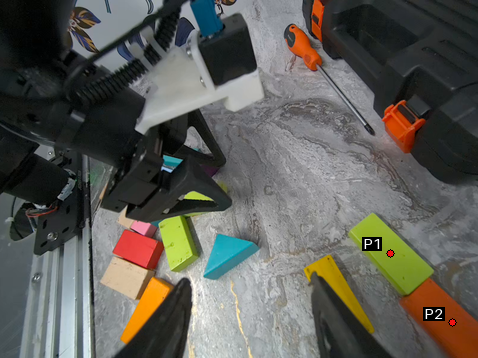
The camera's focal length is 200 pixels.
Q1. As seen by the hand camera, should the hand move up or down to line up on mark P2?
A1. down

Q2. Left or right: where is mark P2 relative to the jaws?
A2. right

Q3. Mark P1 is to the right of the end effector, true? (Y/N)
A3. Y

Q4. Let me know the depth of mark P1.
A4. about 17.6 cm

